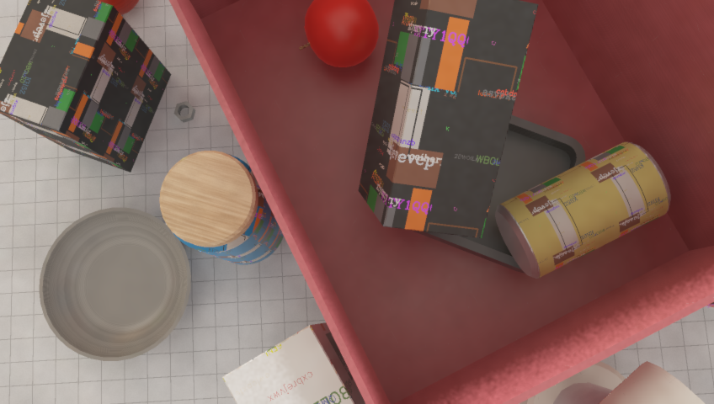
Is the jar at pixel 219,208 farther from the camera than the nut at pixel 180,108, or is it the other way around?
The nut lies farther out.
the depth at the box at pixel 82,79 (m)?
The depth is 0.493 metres.
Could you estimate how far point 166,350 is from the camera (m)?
That's 0.604 metres.
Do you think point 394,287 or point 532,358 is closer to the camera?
Point 532,358 is closer.
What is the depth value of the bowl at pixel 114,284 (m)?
I'd estimate 0.610 metres.
